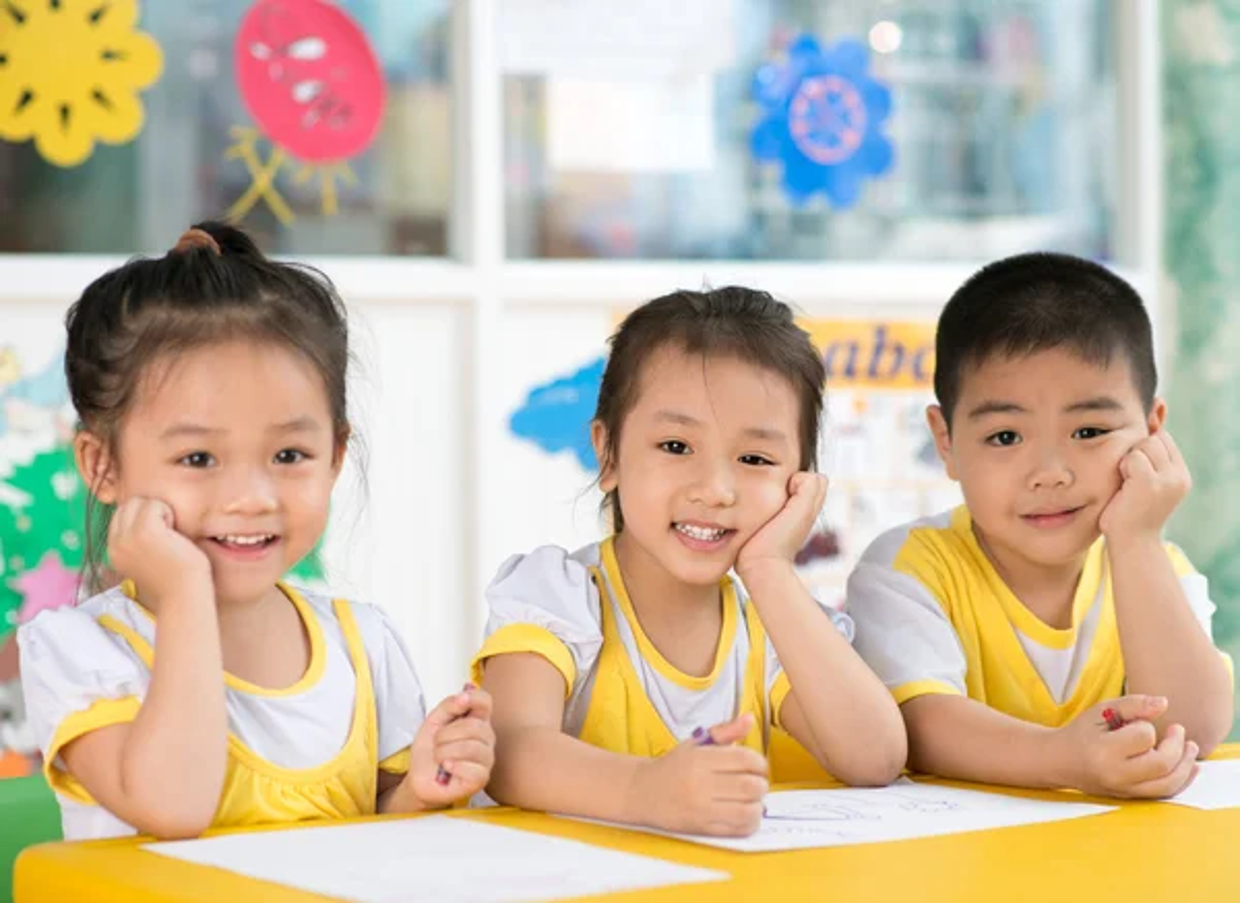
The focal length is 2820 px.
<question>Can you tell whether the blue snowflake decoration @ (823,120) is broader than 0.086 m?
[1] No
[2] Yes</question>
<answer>[2] Yes</answer>
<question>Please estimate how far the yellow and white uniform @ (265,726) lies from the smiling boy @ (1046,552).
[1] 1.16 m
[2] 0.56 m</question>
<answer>[2] 0.56 m</answer>
